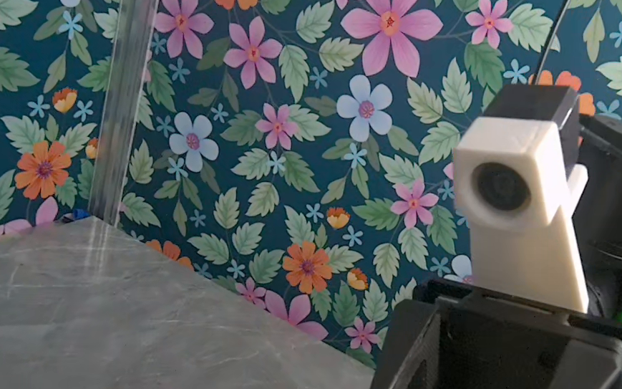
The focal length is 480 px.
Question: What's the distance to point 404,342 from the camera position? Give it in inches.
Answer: ~7.3 in

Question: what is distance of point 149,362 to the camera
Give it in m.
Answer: ~0.642 m

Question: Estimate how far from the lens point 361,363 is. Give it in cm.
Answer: ~75.0 cm

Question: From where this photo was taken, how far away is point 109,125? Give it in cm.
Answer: ~91.1 cm

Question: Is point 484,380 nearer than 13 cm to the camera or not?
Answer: Nope

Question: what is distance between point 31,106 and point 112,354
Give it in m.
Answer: ~0.355 m

